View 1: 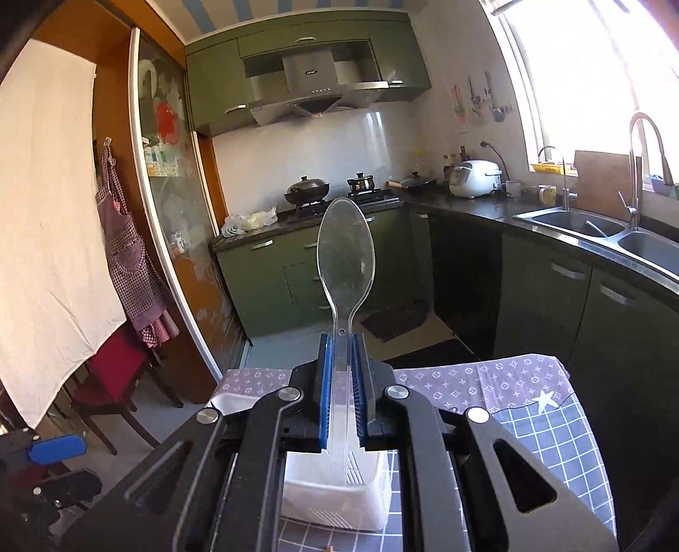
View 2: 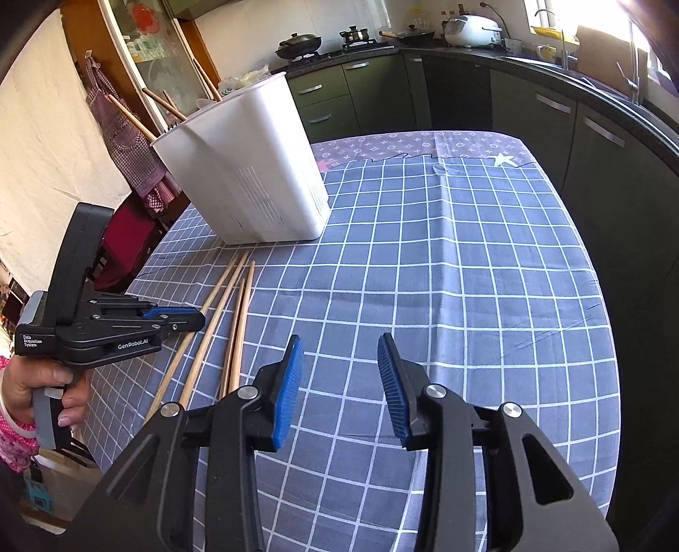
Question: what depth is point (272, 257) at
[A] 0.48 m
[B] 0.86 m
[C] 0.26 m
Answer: C

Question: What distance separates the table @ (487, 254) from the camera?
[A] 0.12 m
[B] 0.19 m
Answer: B

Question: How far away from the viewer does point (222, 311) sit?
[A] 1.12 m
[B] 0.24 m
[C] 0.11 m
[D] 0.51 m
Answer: B

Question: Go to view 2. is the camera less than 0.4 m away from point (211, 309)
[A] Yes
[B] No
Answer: A

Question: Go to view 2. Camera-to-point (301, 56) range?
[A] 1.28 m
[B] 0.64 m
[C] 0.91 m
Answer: A

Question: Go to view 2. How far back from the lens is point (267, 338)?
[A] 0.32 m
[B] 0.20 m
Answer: B

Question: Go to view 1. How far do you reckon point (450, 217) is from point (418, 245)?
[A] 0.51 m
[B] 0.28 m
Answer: A

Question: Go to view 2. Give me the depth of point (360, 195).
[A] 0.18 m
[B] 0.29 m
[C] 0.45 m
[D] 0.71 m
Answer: B

